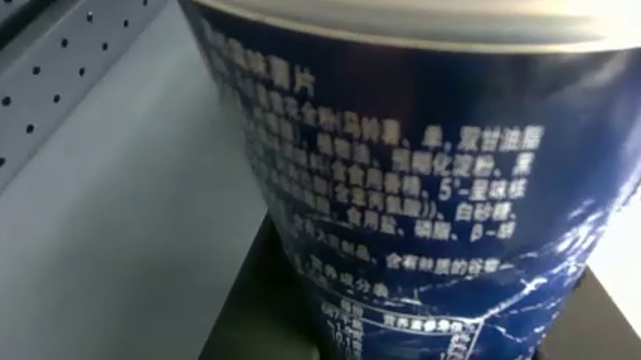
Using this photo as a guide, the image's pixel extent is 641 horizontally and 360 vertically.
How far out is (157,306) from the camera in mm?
251

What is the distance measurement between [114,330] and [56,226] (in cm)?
7.3

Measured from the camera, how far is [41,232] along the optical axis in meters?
0.279

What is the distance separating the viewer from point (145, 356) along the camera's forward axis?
0.782 feet

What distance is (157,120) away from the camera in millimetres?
318

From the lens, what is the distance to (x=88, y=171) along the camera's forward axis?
29.8 cm

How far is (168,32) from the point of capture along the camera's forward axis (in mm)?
359

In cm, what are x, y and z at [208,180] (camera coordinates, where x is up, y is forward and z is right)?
(0.0, 29.1, -6.3)

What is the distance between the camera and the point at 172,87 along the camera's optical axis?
33.5 centimetres

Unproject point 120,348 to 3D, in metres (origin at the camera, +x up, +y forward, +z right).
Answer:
(-0.078, 0.242, -0.092)

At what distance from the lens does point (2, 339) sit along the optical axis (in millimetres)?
250

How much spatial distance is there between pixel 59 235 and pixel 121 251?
0.124 ft

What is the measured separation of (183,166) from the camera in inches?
11.67

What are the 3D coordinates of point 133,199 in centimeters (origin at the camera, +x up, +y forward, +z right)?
(-1.1, 28.6, -10.2)
